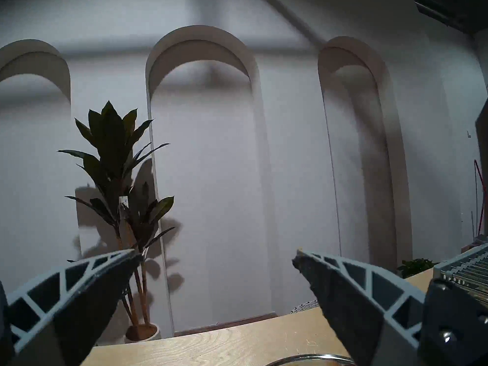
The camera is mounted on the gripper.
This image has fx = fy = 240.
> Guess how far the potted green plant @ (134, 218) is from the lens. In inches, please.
53.7
